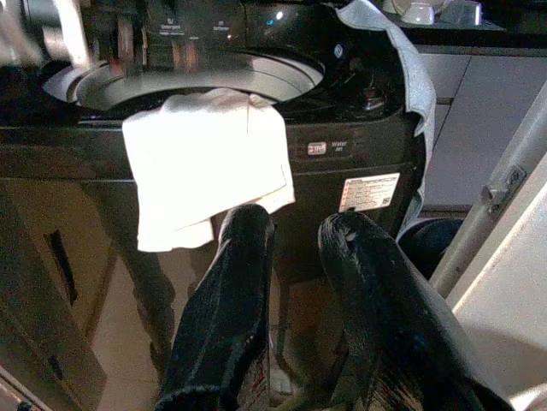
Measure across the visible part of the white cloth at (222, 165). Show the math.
Real size ≈ 14.9 cm
Edge pixels: (134, 178), (287, 156)
Size in the image = √((287 - 134)² + (178 - 156)²) = 155 px
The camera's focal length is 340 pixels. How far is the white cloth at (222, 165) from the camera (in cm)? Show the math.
Depth = focal length × real size / size in the image = 340 × 14.9 / 155 = 32.7 cm
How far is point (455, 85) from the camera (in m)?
0.991
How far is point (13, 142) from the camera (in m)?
0.325
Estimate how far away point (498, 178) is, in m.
0.337
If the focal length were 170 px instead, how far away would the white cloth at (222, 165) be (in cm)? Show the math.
Depth = focal length × real size / size in the image = 170 × 14.9 / 155 = 16.3 cm
